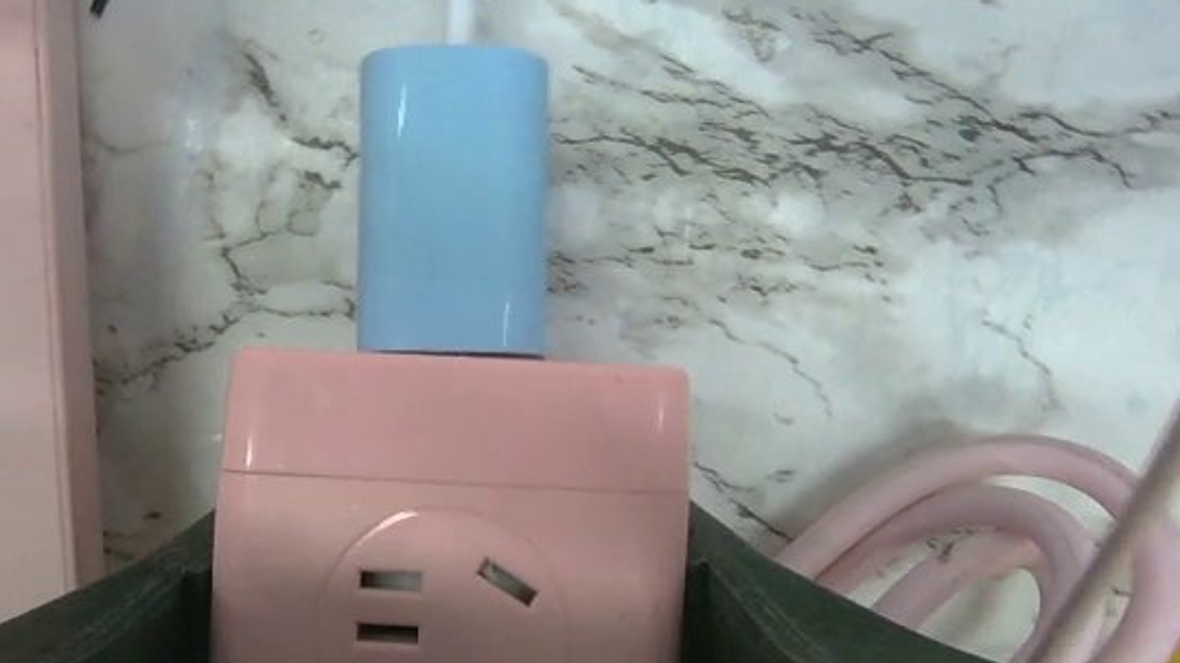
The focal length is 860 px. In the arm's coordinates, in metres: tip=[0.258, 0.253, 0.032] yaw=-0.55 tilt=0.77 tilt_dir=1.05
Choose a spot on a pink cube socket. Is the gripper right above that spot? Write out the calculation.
Pink cube socket: pixel (447, 607)
Spot straight below the gripper: (459, 516)
Gap right in the image ≈ 0.002 m
Gap up in the image ≈ 0.000 m
Image right, in the arm's axes = (cos(yaw), sin(yaw)) = (cos(-0.55), sin(-0.55)) = (0.853, -0.523)
Image up, in the arm's axes = (-sin(yaw), cos(yaw)) = (0.523, 0.853)
Move = gap right * image right + gap up * image up = 0.002 * (0.853, -0.523) + 0.000 * (0.523, 0.853) = (0.002, -0.001) m
Target = tip + move = (0.258, 0.253) + (0.002, -0.001) = (0.260, 0.252) m
Distance to move = sqrt(0.002^2 + (-0.001)^2) = 0.002 m
Lined up (within 0.02 m)? 0.002 < 0.02, so yes
